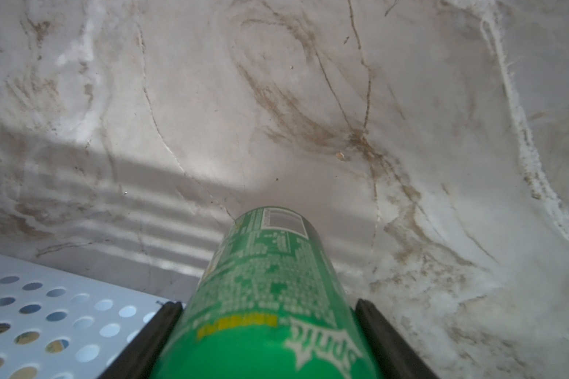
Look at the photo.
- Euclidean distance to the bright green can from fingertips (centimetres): 4.4
